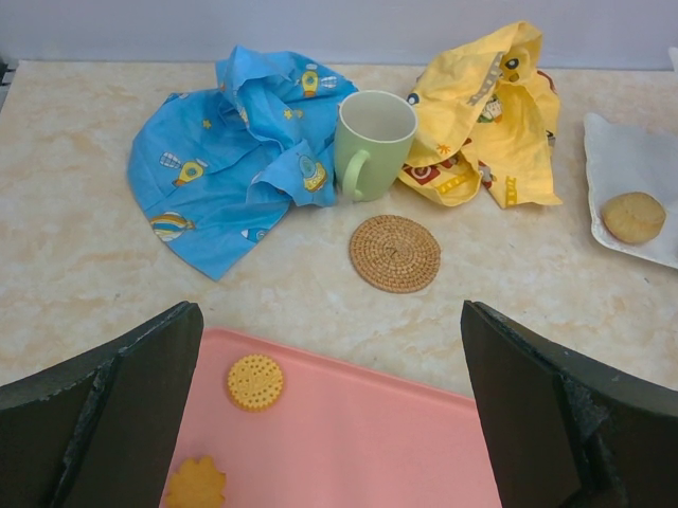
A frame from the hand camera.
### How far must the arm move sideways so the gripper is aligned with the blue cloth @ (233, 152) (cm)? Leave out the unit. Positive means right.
-11.1

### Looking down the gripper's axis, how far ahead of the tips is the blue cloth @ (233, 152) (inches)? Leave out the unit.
13.6

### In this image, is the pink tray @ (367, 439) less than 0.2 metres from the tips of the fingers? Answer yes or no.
No.

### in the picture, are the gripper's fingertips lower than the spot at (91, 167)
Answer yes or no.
Yes.

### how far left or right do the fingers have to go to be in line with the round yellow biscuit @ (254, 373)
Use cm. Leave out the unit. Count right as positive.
-6.4

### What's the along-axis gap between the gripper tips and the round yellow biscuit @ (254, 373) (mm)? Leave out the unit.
93

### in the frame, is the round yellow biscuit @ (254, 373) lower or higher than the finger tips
Lower.

